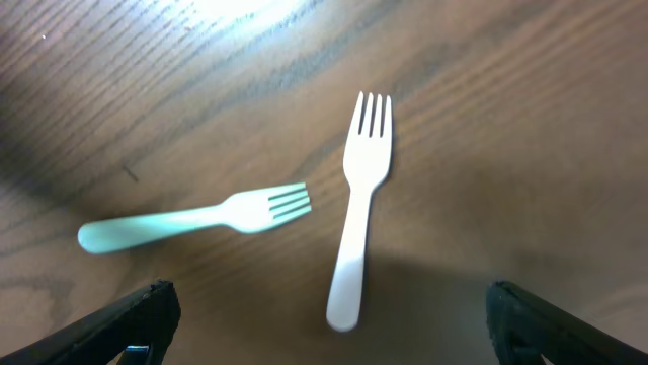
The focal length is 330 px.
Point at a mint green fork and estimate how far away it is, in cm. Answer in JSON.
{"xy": [255, 211], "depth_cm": 20.3}
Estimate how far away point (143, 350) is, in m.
0.09
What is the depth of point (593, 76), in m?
0.17
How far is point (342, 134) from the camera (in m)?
0.19
